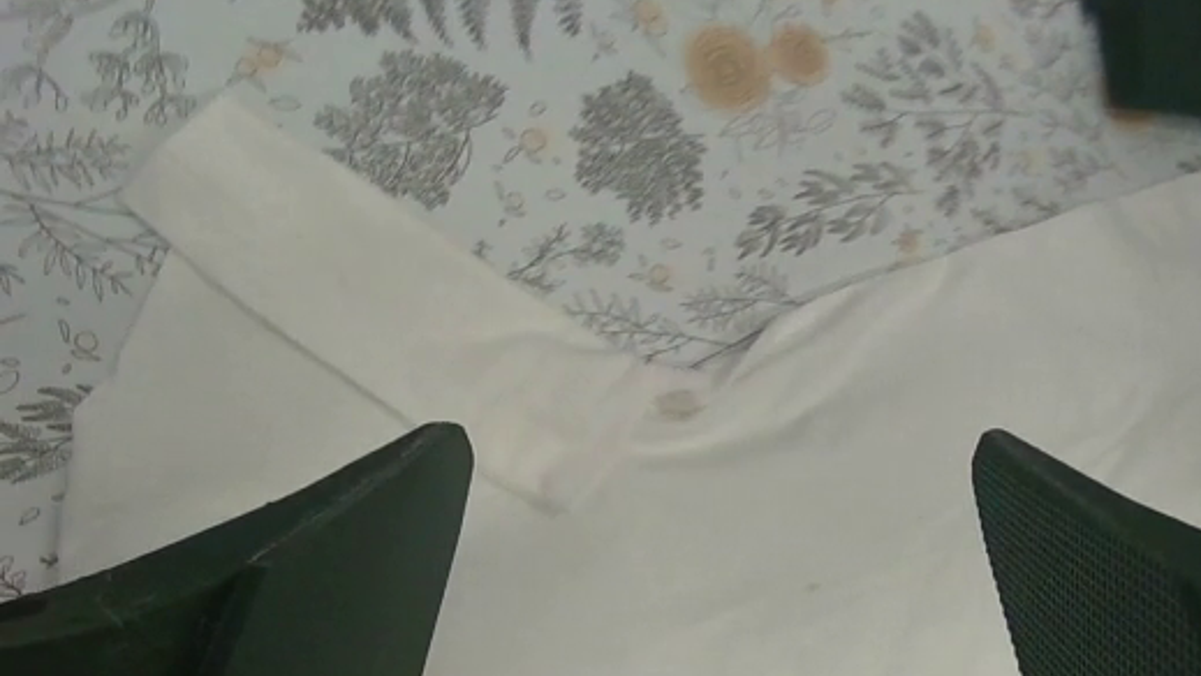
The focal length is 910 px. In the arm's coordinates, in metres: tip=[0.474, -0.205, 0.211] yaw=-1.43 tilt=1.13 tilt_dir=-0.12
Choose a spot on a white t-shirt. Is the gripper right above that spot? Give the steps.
White t-shirt: pixel (723, 660)
Spot straight below the gripper: (450, 478)
Error right in the picture: about 0.110 m
Error up in the picture: about -0.069 m
Picture right, in the arm's axes = (cos(yaw), sin(yaw)) = (cos(-1.43), sin(-1.43)) = (0.140, -0.990)
Picture up, in the arm's axes = (-sin(yaw), cos(yaw)) = (0.990, 0.140)
Move = error right * picture right + error up * picture up = 0.110 * (0.140, -0.990) + (-0.069) * (0.990, 0.140) = (-0.053, -0.119) m
Target = tip + move = (0.474, -0.205) + (-0.053, -0.119) = (0.421, -0.324) m
Distance to move = sqrt((-0.053)^2 + (-0.119)^2) = 0.130 m
Lined up (within 0.02 m)? 0.130 >= 0.02, so no
